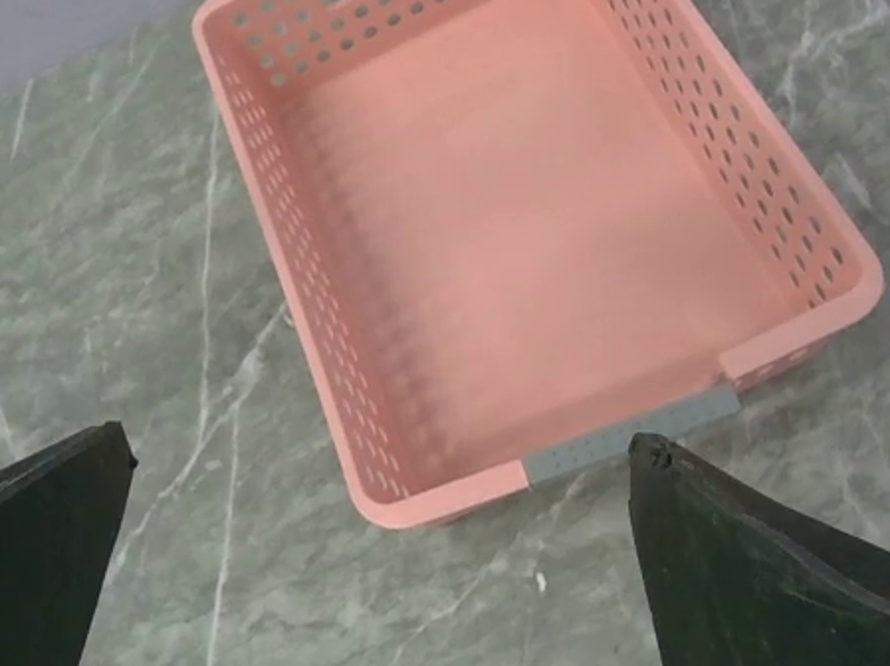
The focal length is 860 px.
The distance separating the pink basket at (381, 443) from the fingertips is 22.6cm.
